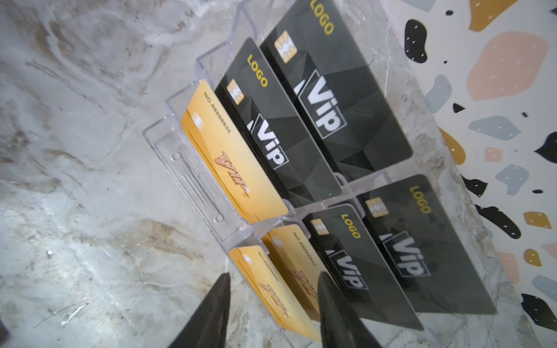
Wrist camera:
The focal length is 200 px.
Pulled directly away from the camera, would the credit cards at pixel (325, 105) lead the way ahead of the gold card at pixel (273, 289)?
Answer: no
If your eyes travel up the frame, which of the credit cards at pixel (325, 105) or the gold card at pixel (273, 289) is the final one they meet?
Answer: the credit cards
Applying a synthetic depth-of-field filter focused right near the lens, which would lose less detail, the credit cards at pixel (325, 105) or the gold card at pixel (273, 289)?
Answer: the credit cards
